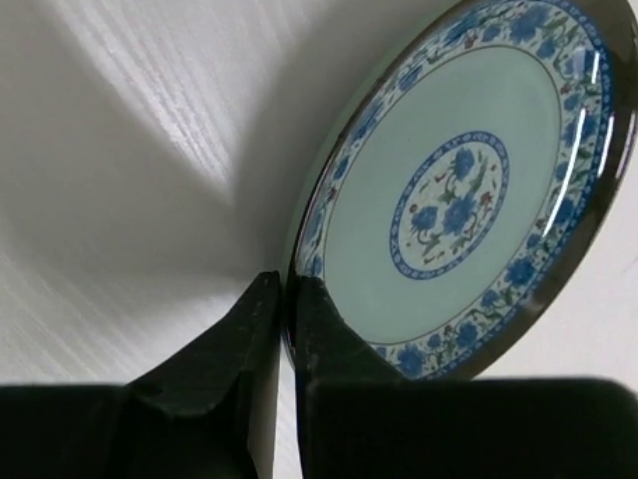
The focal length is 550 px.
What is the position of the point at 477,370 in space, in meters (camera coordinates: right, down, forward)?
(0.061, 0.050, 0.212)

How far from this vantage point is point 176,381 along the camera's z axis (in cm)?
7.7

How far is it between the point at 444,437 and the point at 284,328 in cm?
11.3

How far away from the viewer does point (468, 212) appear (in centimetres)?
18.3

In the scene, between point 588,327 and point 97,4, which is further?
point 588,327

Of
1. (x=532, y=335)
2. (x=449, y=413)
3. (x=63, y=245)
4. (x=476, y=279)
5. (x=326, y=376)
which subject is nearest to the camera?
(x=449, y=413)

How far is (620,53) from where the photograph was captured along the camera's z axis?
0.574 ft

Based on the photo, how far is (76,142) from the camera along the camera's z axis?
106 mm

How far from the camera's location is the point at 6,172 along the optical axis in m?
0.101

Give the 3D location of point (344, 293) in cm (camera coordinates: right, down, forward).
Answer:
(0.8, 1.6, 16.9)

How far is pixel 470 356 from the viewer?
0.210m

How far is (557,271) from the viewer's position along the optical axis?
21.5cm

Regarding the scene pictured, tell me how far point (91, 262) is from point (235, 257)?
0.036m

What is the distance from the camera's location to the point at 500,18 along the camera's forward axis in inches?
5.74

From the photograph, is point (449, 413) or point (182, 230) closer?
point (449, 413)

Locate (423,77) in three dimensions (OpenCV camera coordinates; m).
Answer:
(0.027, -0.042, 0.143)

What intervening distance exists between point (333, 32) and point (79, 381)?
0.104m

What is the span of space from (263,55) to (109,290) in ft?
0.210

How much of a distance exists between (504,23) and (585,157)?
7.4 centimetres

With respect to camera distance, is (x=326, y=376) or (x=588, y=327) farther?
(x=588, y=327)

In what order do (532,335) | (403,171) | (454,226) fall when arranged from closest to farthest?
(403,171) < (454,226) < (532,335)

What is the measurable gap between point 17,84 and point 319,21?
0.064 metres

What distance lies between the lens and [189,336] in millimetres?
147
